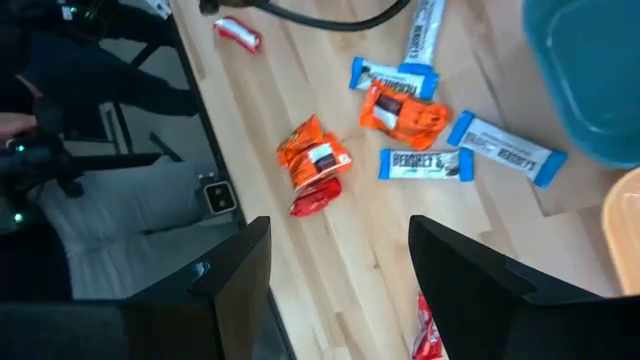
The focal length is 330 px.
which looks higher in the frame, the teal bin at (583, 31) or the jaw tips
the teal bin at (583, 31)
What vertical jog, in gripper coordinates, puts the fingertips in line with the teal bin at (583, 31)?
up by 7.6 cm
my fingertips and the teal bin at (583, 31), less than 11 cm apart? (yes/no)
no
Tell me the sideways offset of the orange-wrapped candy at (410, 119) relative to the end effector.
right by 8.2 cm
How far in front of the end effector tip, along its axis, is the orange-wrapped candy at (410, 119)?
approx. 23.2 cm
